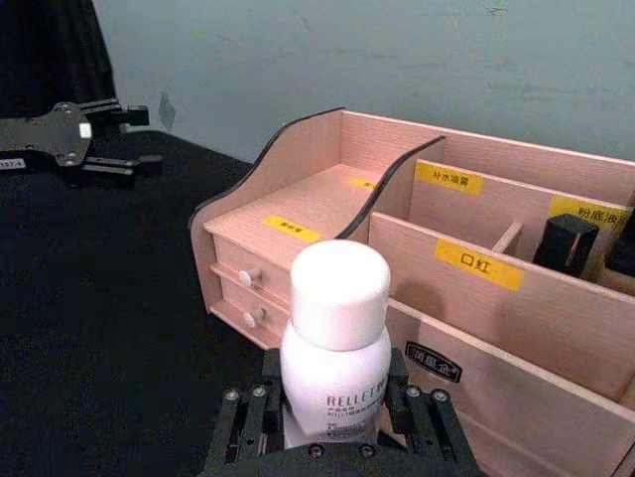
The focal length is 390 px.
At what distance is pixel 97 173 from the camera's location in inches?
12.12

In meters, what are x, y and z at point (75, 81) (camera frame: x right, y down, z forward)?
(-0.503, -0.330, 0.814)

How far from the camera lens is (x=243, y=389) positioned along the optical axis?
26.5 cm

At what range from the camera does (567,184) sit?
0.28 meters

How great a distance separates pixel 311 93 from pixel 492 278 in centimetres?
37.2

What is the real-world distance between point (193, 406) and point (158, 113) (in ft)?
2.31

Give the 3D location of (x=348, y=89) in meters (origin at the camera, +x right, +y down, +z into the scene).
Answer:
(0.040, -0.178, 0.466)

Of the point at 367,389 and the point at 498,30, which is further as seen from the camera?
the point at 498,30

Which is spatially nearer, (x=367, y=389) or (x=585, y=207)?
(x=367, y=389)

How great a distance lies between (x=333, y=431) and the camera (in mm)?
138

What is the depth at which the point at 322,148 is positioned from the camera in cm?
37.4

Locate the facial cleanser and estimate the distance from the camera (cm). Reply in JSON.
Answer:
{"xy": [334, 338], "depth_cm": 12.2}

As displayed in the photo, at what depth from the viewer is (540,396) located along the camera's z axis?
165 millimetres

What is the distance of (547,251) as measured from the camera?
0.712 feet

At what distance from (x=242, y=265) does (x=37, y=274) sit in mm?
239

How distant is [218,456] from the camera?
4.36 inches

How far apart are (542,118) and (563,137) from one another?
24 mm

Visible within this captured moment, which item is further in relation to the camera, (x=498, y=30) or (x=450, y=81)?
(x=450, y=81)
